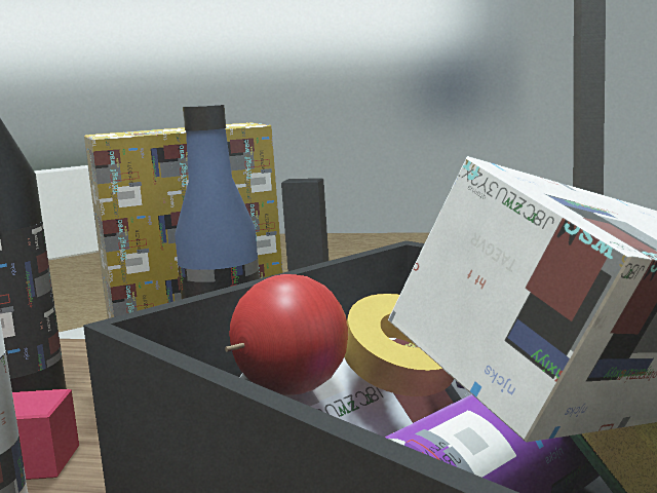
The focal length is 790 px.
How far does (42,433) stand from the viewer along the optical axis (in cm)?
51.8

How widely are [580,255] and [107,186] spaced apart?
17.62 inches

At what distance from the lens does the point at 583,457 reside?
0.41m

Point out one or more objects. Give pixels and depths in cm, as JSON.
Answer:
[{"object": "box", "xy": [590, 307], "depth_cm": 24.4}]

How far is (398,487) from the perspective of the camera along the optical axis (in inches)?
10.42

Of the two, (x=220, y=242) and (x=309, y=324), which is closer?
(x=309, y=324)

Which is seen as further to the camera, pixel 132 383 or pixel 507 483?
pixel 132 383

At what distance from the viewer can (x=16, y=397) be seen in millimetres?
548

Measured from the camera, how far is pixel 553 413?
0.851 feet

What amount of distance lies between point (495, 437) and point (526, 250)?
5.97 inches

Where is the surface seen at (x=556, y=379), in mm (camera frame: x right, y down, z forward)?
(74, 43, 250)

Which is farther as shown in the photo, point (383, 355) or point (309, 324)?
point (383, 355)

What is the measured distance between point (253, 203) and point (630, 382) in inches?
16.66

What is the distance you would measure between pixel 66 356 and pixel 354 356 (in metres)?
0.42

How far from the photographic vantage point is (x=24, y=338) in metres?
0.60

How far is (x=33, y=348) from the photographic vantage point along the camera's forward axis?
0.60 m

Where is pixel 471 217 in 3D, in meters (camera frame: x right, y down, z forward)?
(0.052, -0.011, 0.281)

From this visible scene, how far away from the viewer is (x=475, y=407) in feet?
1.32
